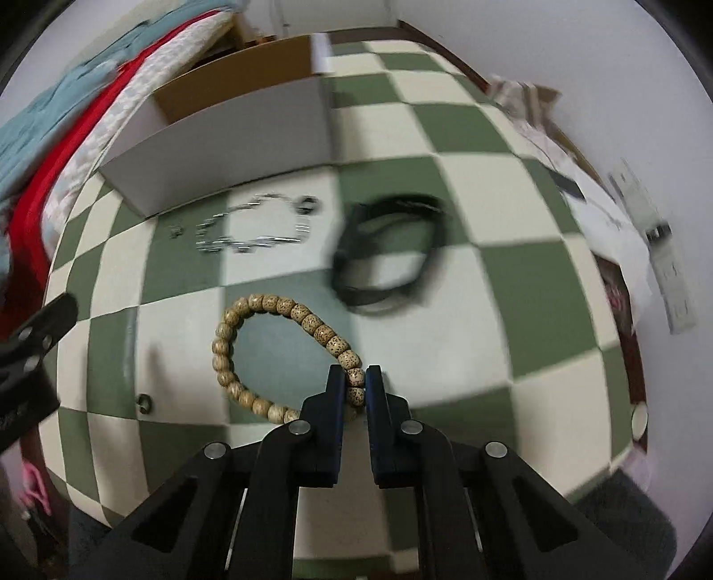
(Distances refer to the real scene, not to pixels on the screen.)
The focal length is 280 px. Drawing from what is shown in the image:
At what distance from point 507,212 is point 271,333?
0.515 ft

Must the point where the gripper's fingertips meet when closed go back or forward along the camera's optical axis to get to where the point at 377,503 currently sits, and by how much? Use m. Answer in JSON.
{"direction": "back", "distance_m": 0.026}

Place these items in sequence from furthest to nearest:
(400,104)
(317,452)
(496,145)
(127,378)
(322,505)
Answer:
(400,104) > (496,145) > (127,378) > (322,505) > (317,452)

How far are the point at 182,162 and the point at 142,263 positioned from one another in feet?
0.26

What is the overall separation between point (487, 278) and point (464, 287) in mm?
15

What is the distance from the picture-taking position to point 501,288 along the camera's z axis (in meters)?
0.13

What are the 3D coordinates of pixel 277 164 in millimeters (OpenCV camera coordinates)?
(-53, -95, 167)

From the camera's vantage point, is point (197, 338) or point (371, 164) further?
point (371, 164)

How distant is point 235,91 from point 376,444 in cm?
29.2

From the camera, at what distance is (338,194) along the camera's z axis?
158 mm

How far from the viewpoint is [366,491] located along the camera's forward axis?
0.346 feet

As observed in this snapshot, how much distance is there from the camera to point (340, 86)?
0.681 ft

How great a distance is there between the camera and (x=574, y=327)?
0.12m

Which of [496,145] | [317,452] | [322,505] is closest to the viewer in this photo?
[317,452]

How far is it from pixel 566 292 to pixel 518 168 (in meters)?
0.10

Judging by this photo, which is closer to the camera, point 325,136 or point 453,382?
point 453,382

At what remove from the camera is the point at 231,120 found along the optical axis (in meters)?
0.12

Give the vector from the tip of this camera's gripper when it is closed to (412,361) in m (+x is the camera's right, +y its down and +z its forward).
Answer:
(0.026, -0.010, -0.005)

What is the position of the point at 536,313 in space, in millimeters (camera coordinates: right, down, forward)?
(99, 6, 126)

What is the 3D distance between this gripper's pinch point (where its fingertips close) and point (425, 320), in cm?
4.4

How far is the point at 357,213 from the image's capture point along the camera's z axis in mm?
121

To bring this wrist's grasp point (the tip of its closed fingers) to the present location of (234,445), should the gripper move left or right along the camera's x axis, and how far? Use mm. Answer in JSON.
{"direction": "left", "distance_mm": 61}

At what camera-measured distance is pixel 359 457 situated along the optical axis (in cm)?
11.1

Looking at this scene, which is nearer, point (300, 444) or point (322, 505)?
point (300, 444)

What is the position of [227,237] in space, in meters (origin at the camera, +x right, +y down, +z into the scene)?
(-0.079, -0.041, 0.154)

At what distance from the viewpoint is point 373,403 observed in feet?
0.29

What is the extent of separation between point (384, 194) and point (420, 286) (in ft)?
0.20
